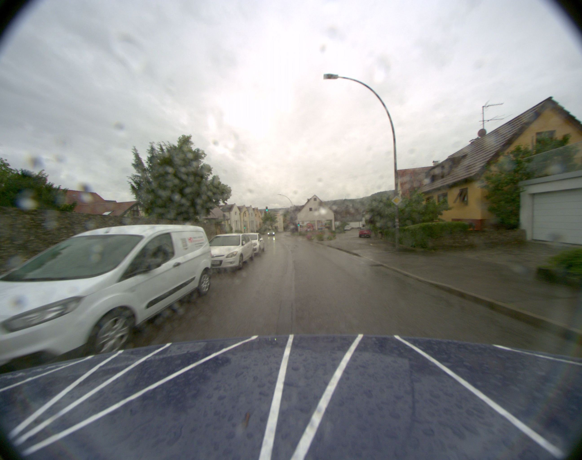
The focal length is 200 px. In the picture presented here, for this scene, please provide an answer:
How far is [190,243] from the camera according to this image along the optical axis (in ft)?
15.3

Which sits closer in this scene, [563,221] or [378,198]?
[563,221]

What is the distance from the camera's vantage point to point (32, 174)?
1934 centimetres

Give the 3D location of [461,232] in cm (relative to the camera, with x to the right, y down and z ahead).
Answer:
(851, 2, 1029)

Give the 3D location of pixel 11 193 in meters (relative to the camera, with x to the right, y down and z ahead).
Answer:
(-23.31, -3.21, 16.99)

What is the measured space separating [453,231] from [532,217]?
3.11 meters

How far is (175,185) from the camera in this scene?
510 inches

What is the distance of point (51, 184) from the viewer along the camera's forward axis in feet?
64.4

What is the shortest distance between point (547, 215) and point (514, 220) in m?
1.27

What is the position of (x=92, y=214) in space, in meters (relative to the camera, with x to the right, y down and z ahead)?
(-26.66, -2.43, 27.35)

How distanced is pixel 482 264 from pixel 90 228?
13.3m

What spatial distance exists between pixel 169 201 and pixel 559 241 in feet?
64.1

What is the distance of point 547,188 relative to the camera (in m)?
8.39

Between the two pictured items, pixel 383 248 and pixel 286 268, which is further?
pixel 383 248

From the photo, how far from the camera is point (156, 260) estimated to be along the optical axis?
3.61 m

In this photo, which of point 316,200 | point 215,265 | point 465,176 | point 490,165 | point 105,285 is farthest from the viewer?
point 316,200

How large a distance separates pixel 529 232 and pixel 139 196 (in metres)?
21.1

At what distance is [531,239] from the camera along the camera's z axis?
9349 mm

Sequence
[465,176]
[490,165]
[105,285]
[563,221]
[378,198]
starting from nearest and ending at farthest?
[105,285] < [563,221] < [490,165] < [465,176] < [378,198]

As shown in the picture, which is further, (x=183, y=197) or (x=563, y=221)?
(x=183, y=197)

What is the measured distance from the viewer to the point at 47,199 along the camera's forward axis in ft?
59.8

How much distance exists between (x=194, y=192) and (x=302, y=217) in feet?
119

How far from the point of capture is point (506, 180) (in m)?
10.3
